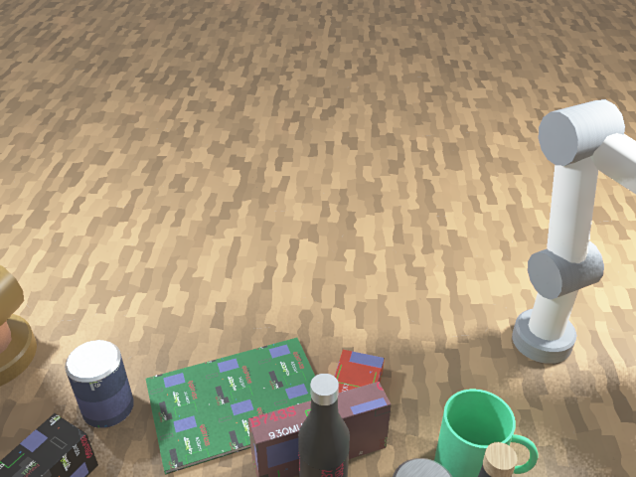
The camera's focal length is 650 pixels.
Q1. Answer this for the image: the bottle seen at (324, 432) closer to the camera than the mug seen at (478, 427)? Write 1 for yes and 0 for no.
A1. 1

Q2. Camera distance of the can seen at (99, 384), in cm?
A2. 86.5

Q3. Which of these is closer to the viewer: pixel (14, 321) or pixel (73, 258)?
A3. pixel (14, 321)

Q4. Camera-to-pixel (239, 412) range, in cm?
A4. 93.5

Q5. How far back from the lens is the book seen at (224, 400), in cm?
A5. 95.2

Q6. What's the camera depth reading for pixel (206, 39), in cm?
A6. 205.2

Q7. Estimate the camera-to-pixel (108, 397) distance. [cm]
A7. 88.7

